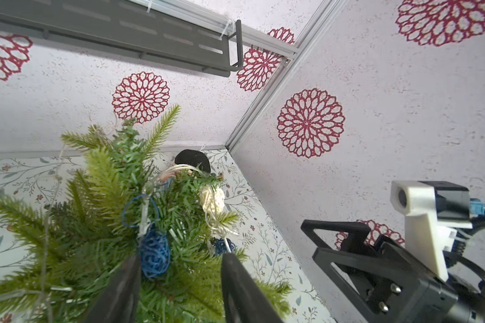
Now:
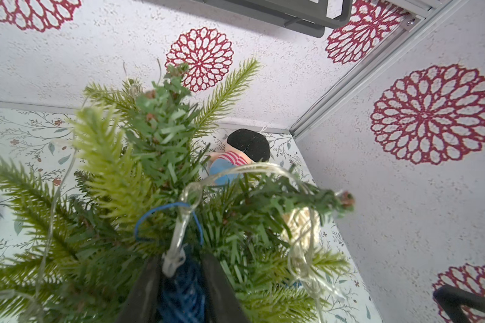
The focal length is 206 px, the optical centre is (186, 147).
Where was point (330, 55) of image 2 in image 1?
[241, 86]
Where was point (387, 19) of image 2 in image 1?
[272, 59]
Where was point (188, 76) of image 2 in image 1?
[134, 111]
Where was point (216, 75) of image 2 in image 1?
[157, 107]
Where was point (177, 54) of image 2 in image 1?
[122, 94]
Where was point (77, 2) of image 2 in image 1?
[25, 58]
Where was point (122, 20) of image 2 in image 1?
[69, 70]
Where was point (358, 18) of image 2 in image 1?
[253, 60]
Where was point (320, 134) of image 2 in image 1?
[248, 145]
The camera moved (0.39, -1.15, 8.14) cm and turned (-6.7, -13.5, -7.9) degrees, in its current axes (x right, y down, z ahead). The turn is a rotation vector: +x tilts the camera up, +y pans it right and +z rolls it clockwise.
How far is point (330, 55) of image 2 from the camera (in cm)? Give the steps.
Match in image 1: (241, 86)
Lens distortion: small, but non-square pixels can throw off triangulation
Estimated depth: about 52.3 cm
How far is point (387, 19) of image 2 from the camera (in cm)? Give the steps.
Match in image 1: (272, 59)
Lens distortion: small, but non-square pixels can throw off triangulation
Estimated depth: about 47.1 cm
